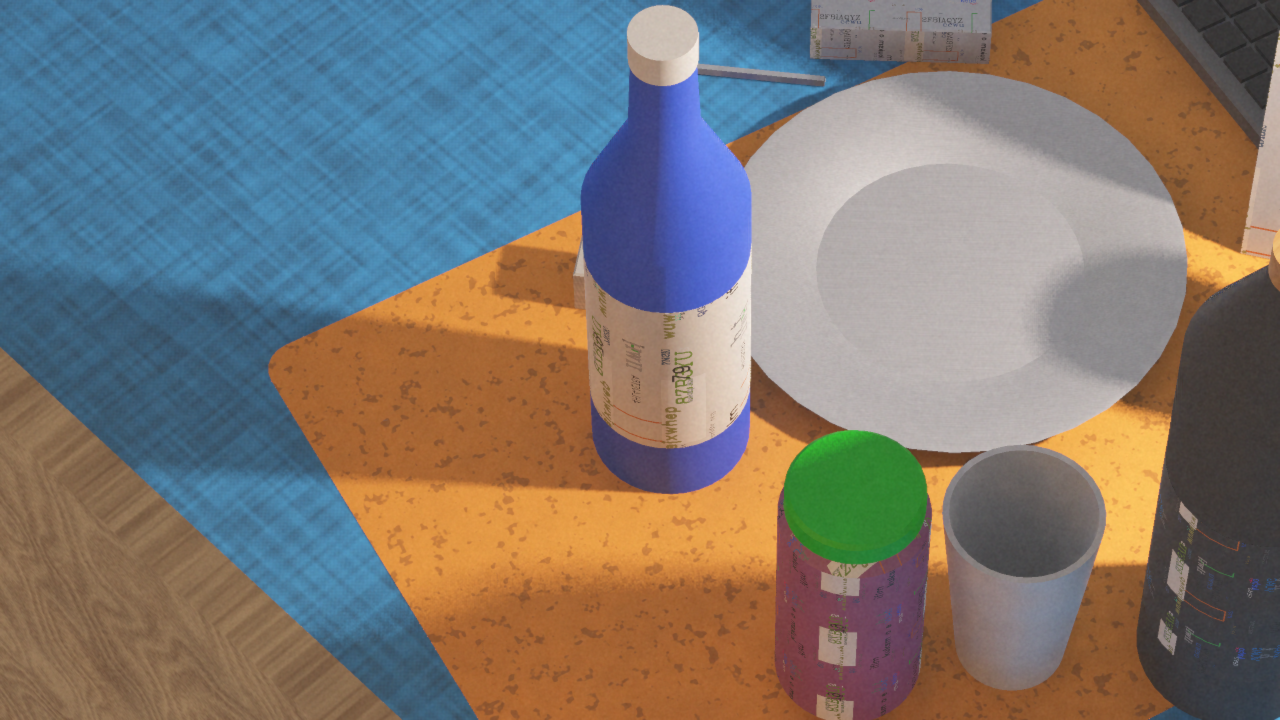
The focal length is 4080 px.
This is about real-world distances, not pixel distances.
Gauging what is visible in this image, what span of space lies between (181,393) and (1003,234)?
412mm

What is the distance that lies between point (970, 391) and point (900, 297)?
2.60 inches

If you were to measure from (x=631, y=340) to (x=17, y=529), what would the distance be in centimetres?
46.1

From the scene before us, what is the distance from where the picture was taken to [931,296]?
2001mm

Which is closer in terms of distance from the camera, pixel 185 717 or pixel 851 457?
pixel 185 717

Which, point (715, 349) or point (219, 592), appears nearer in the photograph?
point (219, 592)

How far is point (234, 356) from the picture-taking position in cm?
199.4

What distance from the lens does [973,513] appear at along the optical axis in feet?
6.05

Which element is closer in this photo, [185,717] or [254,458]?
[185,717]

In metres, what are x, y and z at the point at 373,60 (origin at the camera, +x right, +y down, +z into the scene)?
(-0.137, -0.154, 2.097)

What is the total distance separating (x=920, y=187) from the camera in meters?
2.04

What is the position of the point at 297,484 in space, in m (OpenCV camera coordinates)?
(-0.164, 0.059, 1.951)

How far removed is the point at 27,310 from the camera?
2011mm

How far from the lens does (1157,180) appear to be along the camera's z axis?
6.638 feet

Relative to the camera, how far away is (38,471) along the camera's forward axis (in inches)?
54.20

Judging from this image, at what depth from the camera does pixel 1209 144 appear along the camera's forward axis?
2056 mm

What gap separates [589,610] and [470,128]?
0.29 metres
